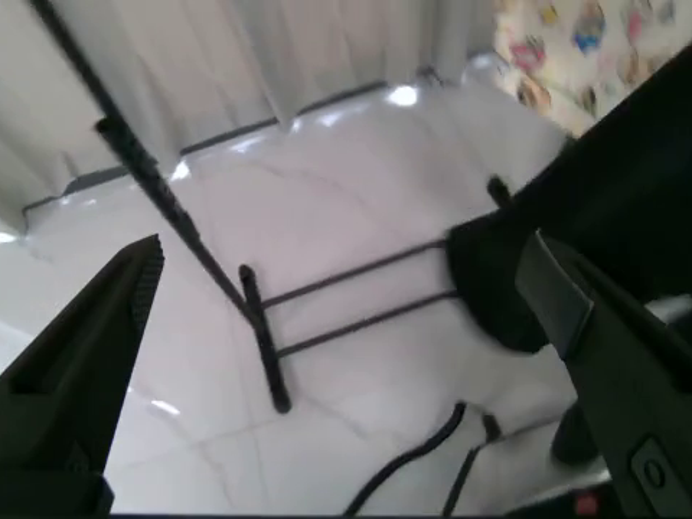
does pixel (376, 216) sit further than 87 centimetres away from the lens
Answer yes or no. yes
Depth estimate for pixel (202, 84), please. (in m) 1.375 metres
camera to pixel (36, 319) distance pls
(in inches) 49.5 inches
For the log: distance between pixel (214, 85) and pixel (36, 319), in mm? 858 millimetres
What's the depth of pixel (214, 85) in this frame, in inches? 54.8 inches
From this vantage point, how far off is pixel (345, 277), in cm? 124.3 centimetres
